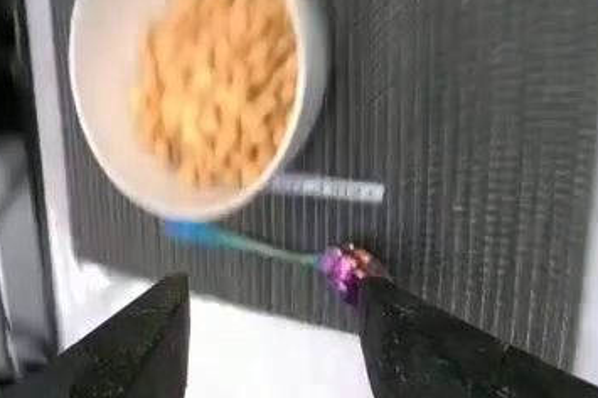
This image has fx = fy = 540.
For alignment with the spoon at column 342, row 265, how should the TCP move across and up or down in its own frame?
Right by 5.6 centimeters, then down by 8.5 centimeters
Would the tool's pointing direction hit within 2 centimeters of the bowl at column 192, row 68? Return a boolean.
False
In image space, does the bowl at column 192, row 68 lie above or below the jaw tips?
Above
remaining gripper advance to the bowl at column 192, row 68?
Around 22.6 centimeters
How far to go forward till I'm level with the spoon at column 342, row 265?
Around 18.5 centimeters
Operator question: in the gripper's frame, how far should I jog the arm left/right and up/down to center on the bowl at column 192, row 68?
Left by 3.1 centimeters, then up by 2.1 centimeters
